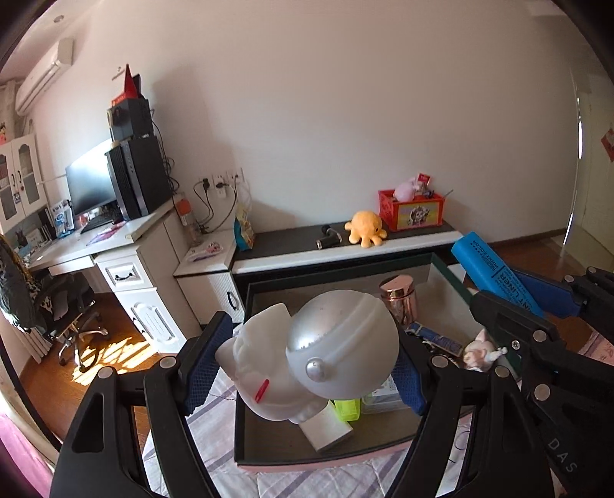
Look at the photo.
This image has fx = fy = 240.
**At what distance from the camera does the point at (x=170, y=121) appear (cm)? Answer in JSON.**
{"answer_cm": 100.3}

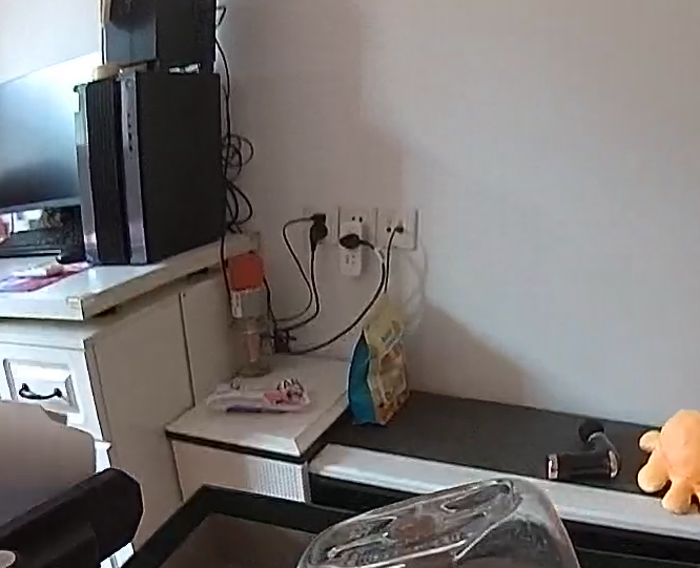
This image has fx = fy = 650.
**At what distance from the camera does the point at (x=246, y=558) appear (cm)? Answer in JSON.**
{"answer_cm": 35.2}

